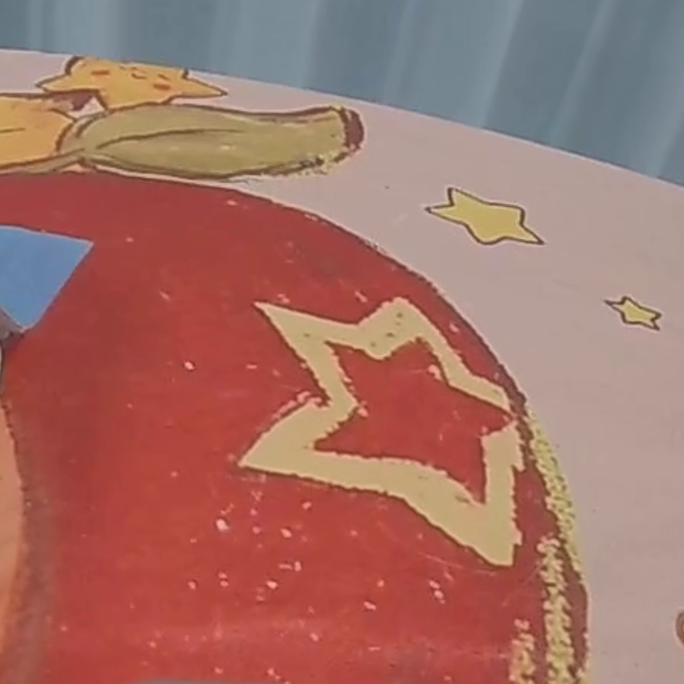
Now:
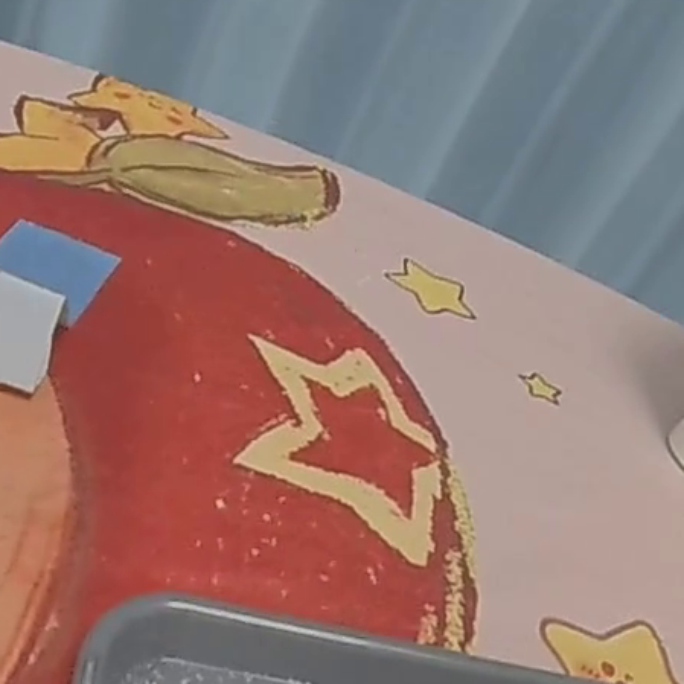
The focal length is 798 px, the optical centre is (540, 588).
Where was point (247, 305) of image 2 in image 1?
[254, 269]
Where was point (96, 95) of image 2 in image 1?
[70, 77]
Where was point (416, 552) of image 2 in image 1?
[497, 548]
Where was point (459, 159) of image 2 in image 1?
[508, 93]
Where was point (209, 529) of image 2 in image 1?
[208, 562]
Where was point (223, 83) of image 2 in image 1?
[246, 62]
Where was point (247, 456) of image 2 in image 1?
[257, 454]
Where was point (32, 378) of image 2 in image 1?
out of view
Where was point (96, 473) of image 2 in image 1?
[56, 511]
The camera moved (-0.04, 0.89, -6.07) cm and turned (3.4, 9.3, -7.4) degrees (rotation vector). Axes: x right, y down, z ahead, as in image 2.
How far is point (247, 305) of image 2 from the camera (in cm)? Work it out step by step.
Same point in image 1: (254, 269)
Lens distortion: too large to triangulate
Estimated depth ≈ 25.9 cm
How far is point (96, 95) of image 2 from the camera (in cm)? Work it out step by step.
Same point in image 1: (70, 77)
Lens distortion: too large to triangulate
Estimated depth ≈ 30.5 cm
